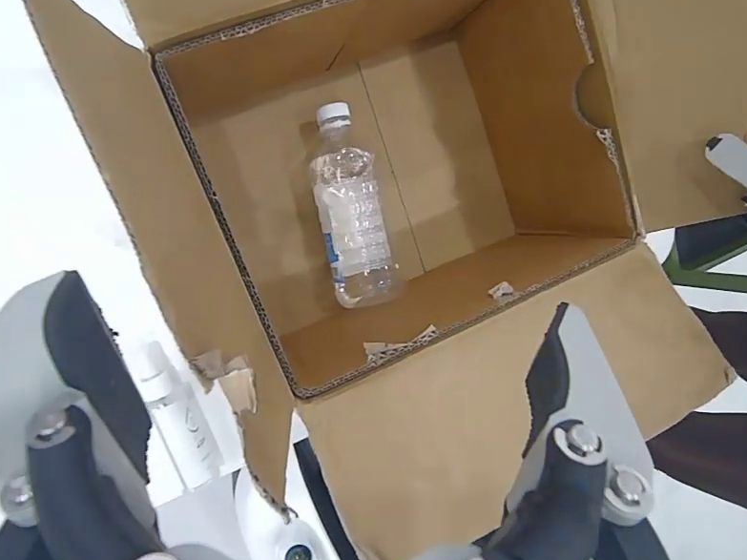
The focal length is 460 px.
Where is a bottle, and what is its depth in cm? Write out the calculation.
Pixel: (352, 228)
Opposite edges: (328, 104), (370, 304)
Apparent span = √((370 - 328)² + (304 - 104)²) = 204 px
Physical span ≈ 18.1 cm
Depth = focal length × physical span / apparent span = 460 × 18.1 / 204 = 40.8 cm
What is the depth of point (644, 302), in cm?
33.7
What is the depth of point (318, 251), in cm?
45.6
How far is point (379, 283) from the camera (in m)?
0.415
